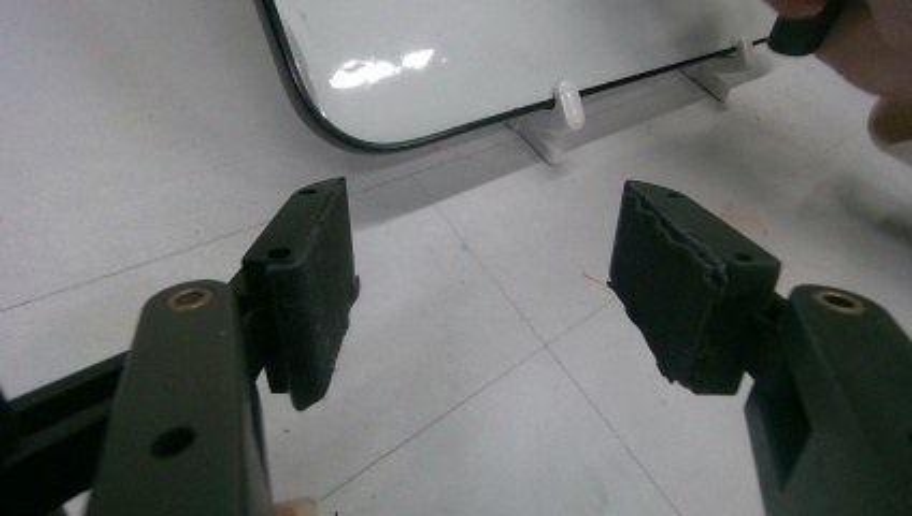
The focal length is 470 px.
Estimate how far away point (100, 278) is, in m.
0.145
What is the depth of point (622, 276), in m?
0.112
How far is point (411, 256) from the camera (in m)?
0.179
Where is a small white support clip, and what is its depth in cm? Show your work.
Position in the image: (543, 127)
Edges: (532, 145), (579, 95)
Size in pixels = √((579 - 532)² + (145 - 95)²) = 69 px
Real size ≈ 3.3 cm
Depth = focal length · real size / size in pixels = 470 · 3.3 / 69 = 22.5 cm
